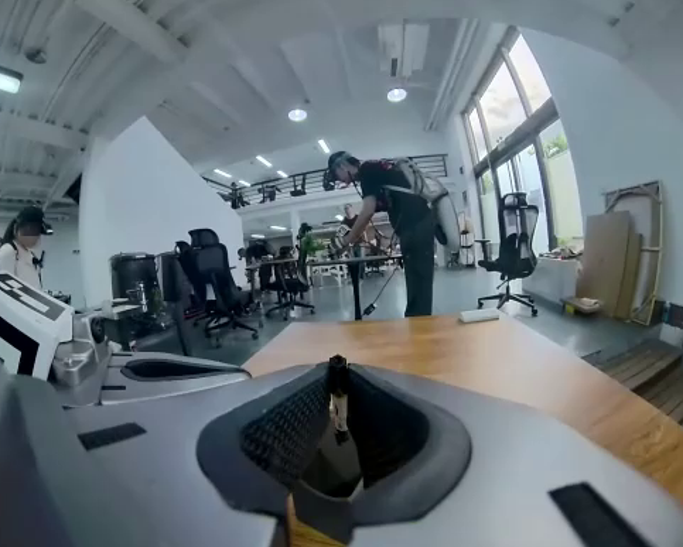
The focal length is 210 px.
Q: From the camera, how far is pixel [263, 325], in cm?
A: 239.4 centimeters.
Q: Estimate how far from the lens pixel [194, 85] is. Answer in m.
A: 3.299 meters.
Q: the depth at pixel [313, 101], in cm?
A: 470.4 centimeters.
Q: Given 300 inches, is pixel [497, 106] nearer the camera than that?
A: Yes.
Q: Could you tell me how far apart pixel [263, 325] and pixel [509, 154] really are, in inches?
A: 197.3 inches.
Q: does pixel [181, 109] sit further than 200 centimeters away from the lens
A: Yes.
